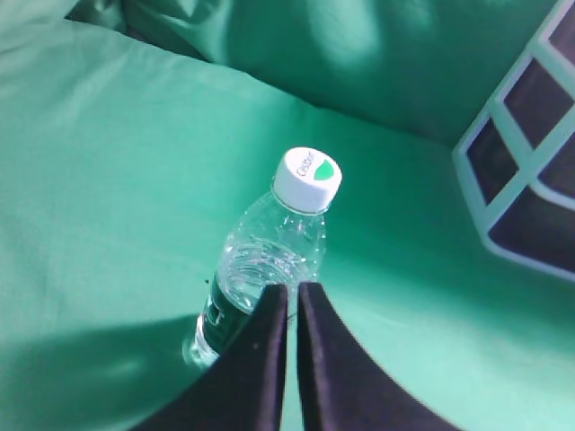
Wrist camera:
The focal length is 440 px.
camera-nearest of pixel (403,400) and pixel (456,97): Pixel (403,400).
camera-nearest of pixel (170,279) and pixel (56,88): Pixel (170,279).
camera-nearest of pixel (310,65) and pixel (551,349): Pixel (551,349).
